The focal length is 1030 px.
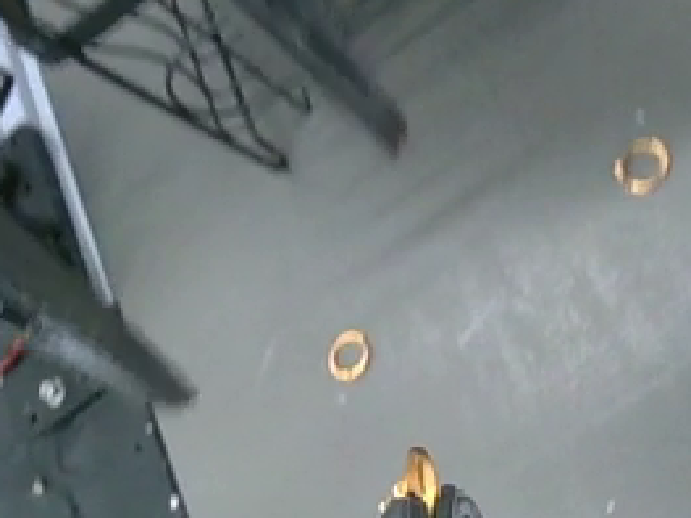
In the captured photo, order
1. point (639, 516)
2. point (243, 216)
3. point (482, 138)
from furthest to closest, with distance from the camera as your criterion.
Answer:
1. point (243, 216)
2. point (482, 138)
3. point (639, 516)

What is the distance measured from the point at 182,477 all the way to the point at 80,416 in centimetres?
8.1

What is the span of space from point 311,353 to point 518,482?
0.13 metres

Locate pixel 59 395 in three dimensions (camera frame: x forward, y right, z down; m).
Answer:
(0.577, -0.155, 0.076)

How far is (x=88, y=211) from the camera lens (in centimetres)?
62.5

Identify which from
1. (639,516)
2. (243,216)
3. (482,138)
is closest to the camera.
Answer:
(639,516)

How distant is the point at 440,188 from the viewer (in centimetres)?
49.3

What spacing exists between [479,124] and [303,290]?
118 millimetres

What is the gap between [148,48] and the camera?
25.21 inches

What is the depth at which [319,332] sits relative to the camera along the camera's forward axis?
50.4cm

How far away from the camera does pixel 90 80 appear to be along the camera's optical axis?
658mm

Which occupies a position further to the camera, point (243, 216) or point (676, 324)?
point (243, 216)

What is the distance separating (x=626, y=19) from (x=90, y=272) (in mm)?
324

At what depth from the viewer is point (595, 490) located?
0.40 metres

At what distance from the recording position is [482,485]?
430 millimetres

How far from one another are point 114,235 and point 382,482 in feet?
0.78

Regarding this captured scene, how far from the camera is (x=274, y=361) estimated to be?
0.51 metres

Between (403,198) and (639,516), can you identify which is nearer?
(639,516)

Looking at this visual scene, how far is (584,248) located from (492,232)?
4.7 cm

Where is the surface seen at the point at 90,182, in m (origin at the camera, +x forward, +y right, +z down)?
(0.630, -0.147, -0.043)

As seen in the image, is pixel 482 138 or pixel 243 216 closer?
pixel 482 138

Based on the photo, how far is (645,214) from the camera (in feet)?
1.41

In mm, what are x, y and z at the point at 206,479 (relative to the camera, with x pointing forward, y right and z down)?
(513, -69, 110)
